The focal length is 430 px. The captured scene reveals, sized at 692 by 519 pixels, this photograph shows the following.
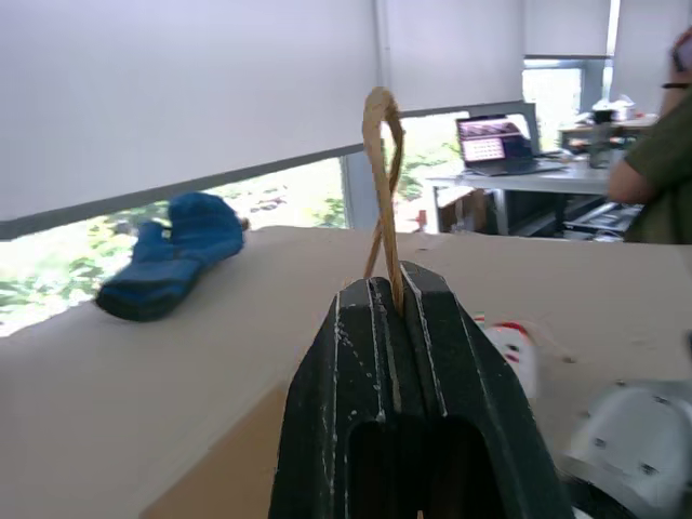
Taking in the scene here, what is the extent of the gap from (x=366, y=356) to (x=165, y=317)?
0.567 m

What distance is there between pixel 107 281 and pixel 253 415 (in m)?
0.380

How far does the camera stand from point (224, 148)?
923mm

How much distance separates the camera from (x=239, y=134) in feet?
3.103

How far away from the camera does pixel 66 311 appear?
657 millimetres

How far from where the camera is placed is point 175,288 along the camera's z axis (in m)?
0.570

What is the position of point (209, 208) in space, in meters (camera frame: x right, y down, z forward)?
(-0.238, -0.088, 0.738)

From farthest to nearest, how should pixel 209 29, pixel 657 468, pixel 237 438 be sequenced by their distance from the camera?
pixel 209 29
pixel 237 438
pixel 657 468

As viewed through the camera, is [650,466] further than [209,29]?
No

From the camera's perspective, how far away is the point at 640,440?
21.9 cm

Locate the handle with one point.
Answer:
(381, 183)

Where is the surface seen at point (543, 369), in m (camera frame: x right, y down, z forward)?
(0.156, 0.088, 0.340)

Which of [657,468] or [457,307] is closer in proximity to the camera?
[457,307]

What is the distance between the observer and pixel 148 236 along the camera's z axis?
0.723 metres

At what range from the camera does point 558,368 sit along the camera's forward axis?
339 mm

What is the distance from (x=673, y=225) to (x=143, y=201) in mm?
1035

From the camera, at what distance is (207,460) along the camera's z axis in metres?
0.298
